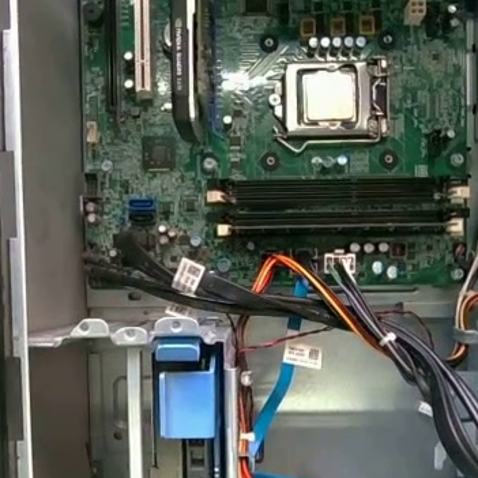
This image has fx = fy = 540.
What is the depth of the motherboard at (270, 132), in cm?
34.3
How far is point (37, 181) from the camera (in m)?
0.273
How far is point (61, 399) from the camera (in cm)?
30.8
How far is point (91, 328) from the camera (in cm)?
20.8
